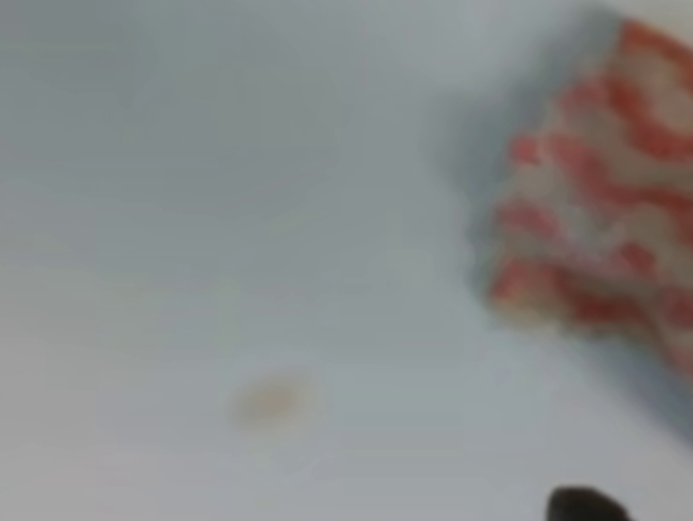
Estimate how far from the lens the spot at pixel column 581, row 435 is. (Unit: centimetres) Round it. The camera is 25 cm from the spot at pixel column 581, row 435.
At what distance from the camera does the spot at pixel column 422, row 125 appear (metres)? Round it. It's about 0.26 m away.
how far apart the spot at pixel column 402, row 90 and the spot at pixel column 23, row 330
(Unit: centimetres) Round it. Best guess: 11 cm.
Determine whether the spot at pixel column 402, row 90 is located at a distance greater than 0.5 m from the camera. no
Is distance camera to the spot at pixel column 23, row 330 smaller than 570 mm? yes
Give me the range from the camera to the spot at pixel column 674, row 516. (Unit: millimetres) The camera is 243 mm from the spot at pixel column 674, row 516.
